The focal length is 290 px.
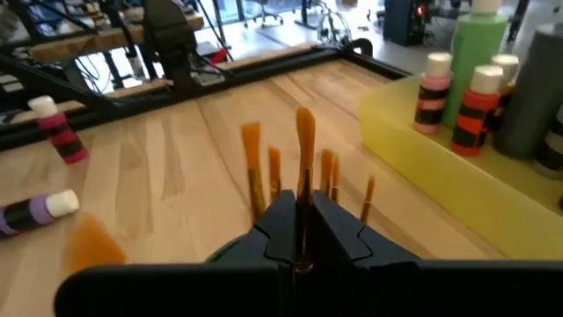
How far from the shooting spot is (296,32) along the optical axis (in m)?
4.218

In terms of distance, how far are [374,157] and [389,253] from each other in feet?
1.039

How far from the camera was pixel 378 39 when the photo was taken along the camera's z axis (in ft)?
11.582

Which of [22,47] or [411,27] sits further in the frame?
[411,27]

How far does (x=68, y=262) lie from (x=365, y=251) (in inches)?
12.93

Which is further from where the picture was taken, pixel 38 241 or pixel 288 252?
pixel 38 241

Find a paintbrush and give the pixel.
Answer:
(306,158)

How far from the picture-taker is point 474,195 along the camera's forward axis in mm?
238

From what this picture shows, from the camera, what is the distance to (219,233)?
0.292 meters

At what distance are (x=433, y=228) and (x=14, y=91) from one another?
6.003 feet

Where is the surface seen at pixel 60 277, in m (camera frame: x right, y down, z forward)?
(-0.209, 0.116, 0.269)

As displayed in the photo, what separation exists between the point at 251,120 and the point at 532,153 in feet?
1.220

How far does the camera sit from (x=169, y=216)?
320mm

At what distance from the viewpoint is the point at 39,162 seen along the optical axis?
45.2 centimetres

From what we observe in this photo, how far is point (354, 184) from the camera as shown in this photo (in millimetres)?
326

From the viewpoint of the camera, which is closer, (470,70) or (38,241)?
(38,241)

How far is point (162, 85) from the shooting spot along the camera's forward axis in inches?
24.53

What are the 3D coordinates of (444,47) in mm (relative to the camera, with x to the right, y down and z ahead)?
(1737, -1130, 3002)
